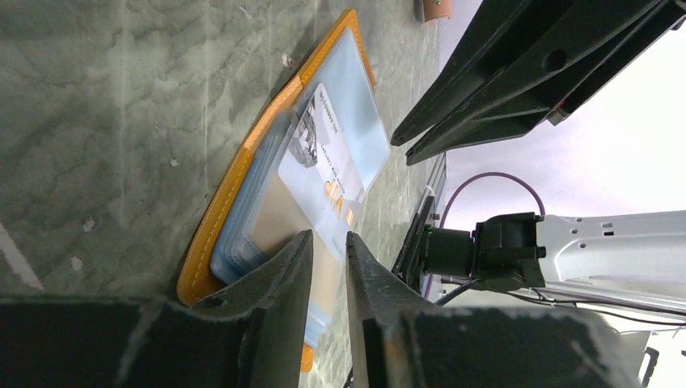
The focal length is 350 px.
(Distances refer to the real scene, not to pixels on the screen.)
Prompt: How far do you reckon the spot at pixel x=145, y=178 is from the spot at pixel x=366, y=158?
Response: approx. 5.4 in

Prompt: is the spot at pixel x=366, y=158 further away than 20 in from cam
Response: no

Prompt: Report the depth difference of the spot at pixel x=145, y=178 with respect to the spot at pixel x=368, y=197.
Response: approx. -7.1 in

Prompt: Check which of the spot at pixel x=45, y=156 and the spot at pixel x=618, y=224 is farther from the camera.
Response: the spot at pixel x=618, y=224

